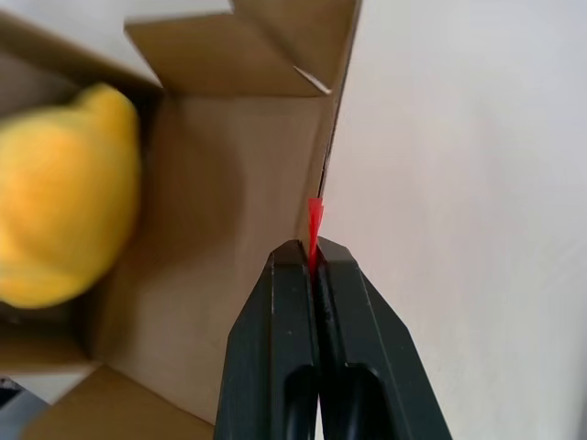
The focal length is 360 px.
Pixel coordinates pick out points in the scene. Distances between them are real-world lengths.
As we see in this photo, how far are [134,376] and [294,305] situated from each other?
0.488 feet

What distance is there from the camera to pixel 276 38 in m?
0.13

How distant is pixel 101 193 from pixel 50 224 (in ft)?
0.07

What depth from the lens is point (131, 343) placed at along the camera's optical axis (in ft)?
0.58

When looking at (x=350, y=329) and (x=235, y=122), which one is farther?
(x=235, y=122)

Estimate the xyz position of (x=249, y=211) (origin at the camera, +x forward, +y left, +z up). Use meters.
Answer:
(0.163, 0.017, 0.004)

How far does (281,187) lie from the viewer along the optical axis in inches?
6.36

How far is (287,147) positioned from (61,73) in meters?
0.10

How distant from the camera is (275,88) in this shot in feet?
0.52

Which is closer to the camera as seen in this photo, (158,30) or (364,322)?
(364,322)

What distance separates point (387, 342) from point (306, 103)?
125mm

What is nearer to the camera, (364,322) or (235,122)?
(364,322)

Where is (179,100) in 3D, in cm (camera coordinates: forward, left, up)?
(18.3, 5.5, 6.1)

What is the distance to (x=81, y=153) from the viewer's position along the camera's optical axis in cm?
14.2

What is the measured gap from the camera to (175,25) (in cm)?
13.3

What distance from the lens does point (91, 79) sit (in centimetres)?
16.5

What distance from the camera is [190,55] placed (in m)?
0.15

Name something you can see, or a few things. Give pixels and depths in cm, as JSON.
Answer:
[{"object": "red tape", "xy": [315, 224], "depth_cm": 8.8}]
